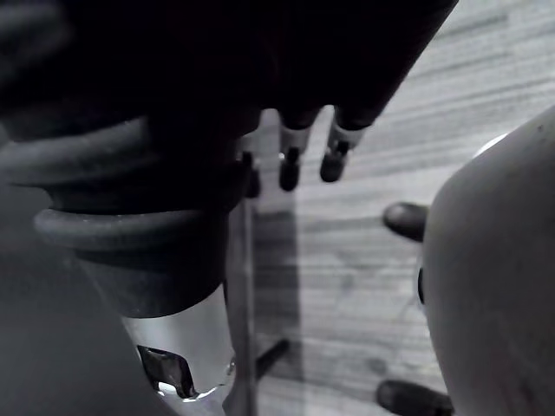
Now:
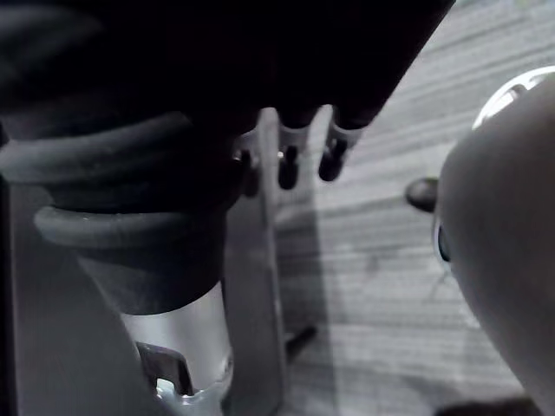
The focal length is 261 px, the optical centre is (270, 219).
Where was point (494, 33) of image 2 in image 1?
[479, 65]
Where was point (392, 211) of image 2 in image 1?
[369, 230]
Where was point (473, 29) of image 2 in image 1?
[459, 58]
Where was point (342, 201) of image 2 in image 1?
[322, 217]
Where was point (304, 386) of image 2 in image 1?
[274, 396]
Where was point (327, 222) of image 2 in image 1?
[306, 236]
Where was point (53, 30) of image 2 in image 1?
on the gripper
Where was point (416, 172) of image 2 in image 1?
[394, 196]
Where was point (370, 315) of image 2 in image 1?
[342, 331]
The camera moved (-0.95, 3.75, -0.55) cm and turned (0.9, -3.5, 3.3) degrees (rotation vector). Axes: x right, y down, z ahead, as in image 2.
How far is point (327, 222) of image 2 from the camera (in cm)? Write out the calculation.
Same point in image 1: (306, 236)
Lens distortion: small
Corrected for the turn = (306, 236) rotated by (-0.9, 3.5, -3.3) degrees = (323, 238)
Disparity in y = 238 - 222 = 16 px
Pixels from centre = 238 - 219 = 19 px
Depth = (focal length * move down - pixels from centre * move ahead) / disparity = (261 * 3.75 - 19 * (-0.55)) / 16 = (978.75 - (-10.45)) / 16 = 989.2 / 16 = 61.8 cm
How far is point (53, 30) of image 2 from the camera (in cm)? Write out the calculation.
Same point in image 1: it moves with the camera, so can't triangulate
Estimated depth ≈ 3.2 cm
